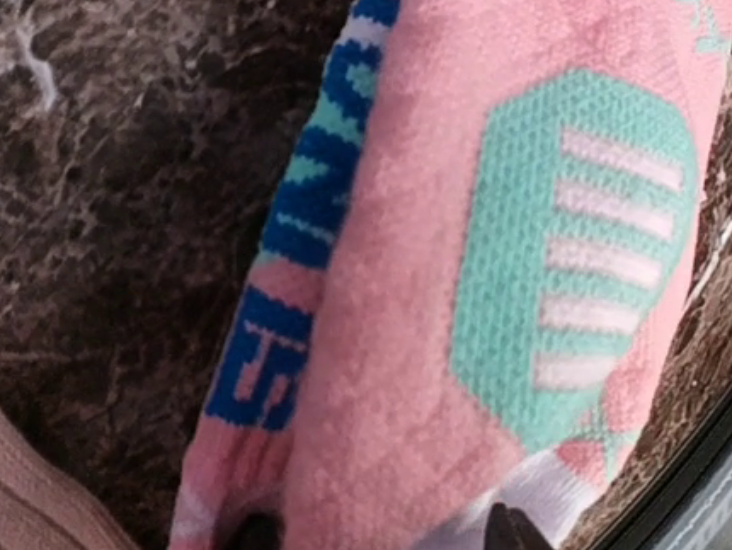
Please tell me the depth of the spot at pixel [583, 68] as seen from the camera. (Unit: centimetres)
Depth: 7.0cm.
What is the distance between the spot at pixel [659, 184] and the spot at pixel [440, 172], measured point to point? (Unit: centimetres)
About 3.3cm, straight-line.
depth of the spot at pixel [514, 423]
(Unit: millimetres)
66mm, roughly.
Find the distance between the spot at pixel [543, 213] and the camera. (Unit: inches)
Depth: 2.6in.
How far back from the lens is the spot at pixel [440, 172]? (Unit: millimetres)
Maybe 64mm.
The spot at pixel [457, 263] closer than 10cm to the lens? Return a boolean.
True
